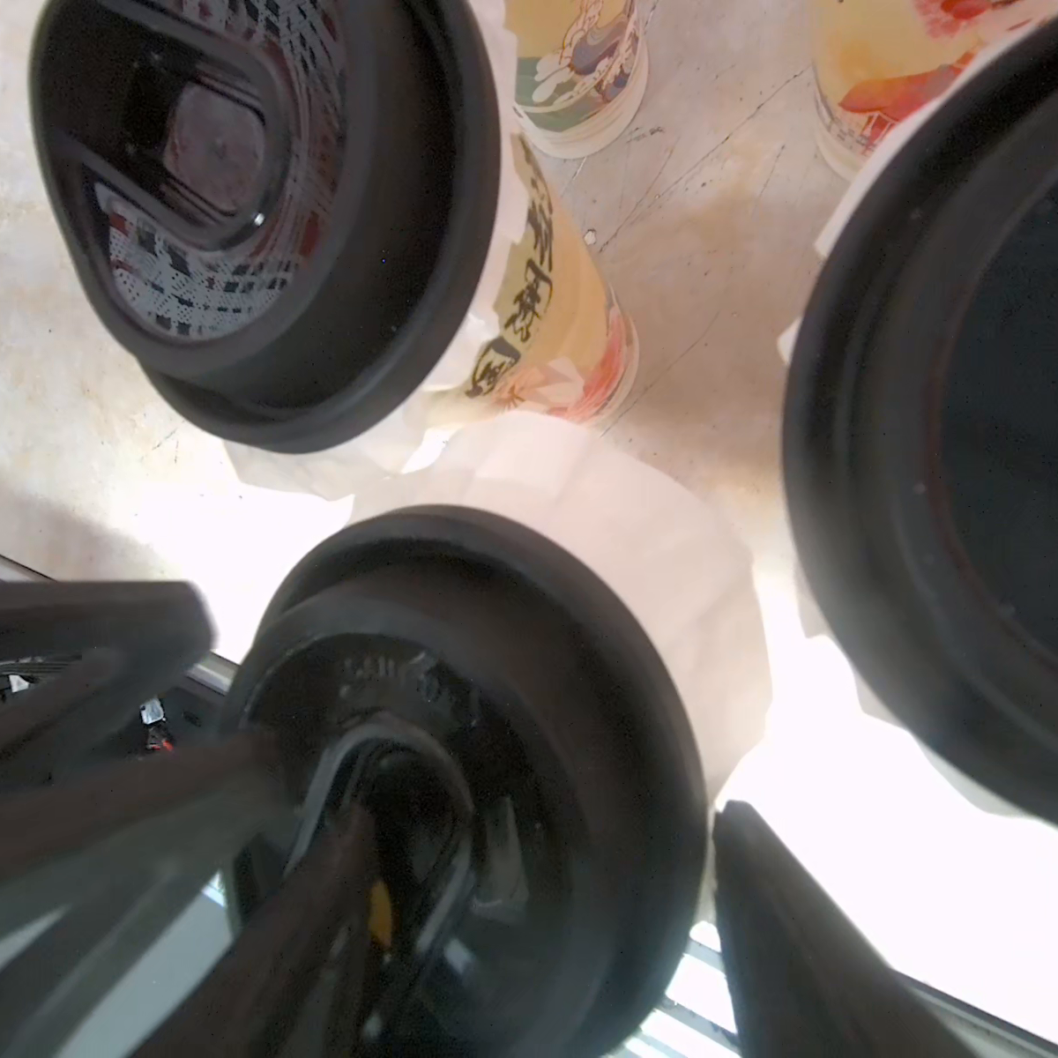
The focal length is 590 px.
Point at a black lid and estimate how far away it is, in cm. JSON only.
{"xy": [271, 145], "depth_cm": 8.8}
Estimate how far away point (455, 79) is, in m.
0.093
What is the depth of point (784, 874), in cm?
7.6
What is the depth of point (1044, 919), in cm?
21.7
